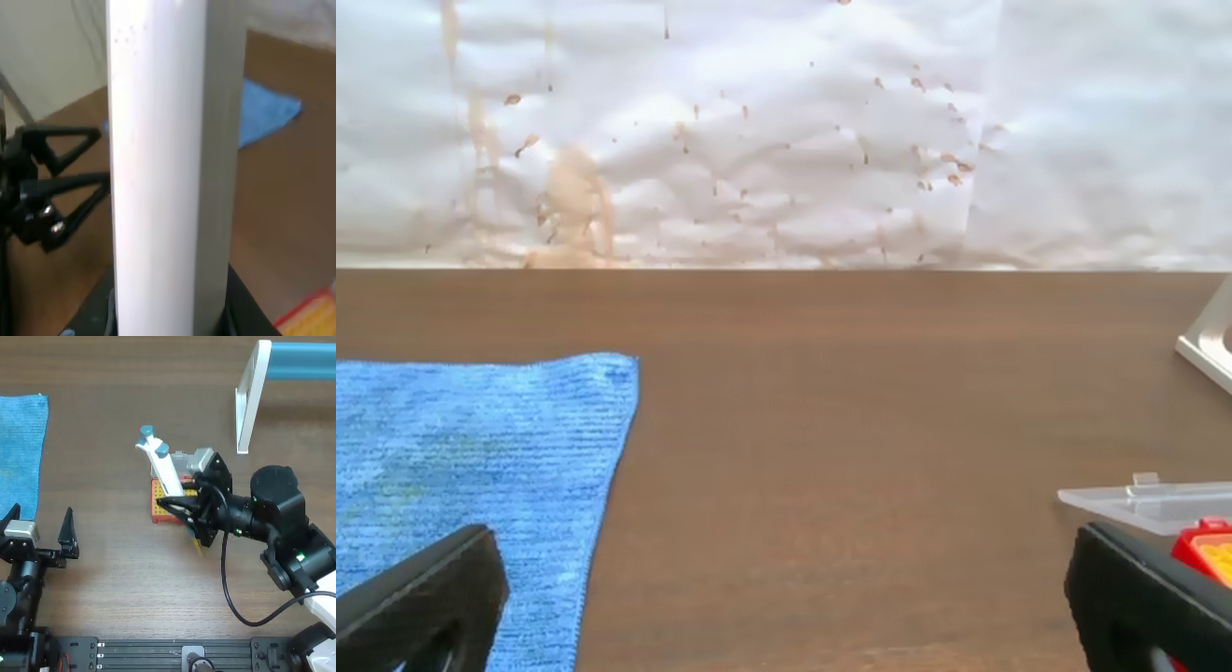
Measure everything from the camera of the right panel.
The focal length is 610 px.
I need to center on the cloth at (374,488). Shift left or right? left
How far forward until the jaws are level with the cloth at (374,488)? 17.7 cm
